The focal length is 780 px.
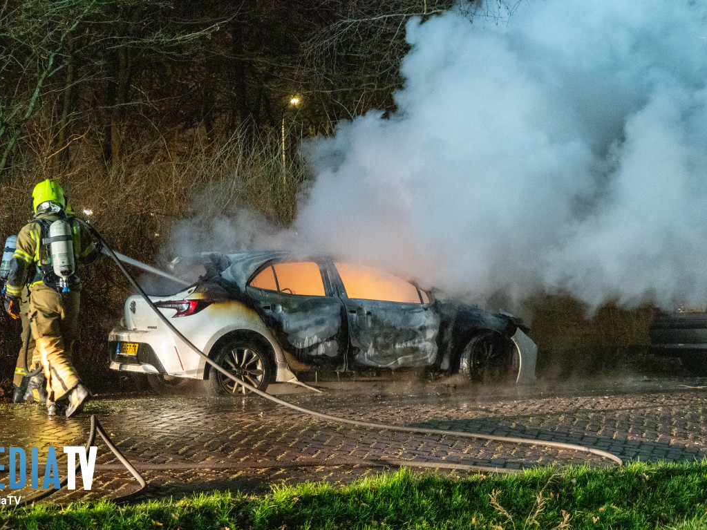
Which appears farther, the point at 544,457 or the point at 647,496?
the point at 544,457

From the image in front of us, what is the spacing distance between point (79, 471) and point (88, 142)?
13720 mm

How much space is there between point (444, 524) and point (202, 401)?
14.1 ft

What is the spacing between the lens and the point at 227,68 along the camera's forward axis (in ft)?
68.4

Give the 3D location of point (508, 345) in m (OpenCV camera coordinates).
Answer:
(1.77, 0.93, 9.00)

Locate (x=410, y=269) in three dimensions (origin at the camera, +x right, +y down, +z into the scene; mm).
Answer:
(643, 47, 8814)

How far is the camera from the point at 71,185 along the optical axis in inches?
447

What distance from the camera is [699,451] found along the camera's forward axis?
5.81 m

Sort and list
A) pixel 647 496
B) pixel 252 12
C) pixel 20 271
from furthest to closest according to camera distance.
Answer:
1. pixel 252 12
2. pixel 20 271
3. pixel 647 496

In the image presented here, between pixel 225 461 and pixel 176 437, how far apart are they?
898mm

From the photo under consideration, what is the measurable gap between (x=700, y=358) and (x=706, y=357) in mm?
94

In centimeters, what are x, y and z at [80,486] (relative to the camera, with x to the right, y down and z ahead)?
(-153, 124, 436)

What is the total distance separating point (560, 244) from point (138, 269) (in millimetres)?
4995

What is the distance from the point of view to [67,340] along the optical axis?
21.8 feet

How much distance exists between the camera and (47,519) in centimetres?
360

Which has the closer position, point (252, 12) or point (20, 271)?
point (20, 271)

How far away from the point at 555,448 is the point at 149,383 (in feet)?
15.7

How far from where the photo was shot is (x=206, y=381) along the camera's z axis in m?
7.84

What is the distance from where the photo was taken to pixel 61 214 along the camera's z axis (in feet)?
22.0

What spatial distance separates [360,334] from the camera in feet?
27.0

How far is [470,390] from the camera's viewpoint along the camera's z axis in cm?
867

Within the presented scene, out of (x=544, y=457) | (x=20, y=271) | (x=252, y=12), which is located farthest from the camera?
(x=252, y=12)

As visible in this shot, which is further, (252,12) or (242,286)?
(252,12)
